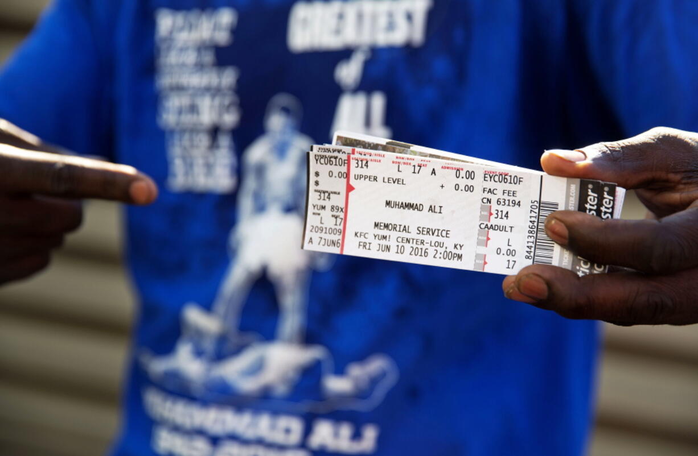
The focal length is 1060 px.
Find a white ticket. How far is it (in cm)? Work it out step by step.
Position in the image: (442, 209)
Opposite edges: (308, 198), (615, 215)
Size in the image = sqrt((615 - 308)^2 + (215 - 198)^2) = 307 px
Actual size: about 14.1 cm
Distance from the camera = focal length * actual size / size in the image = 1060 * 14.1 / 307 = 48.7 cm
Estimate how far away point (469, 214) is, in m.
0.49
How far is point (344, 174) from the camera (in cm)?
49.2
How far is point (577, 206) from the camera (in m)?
0.47
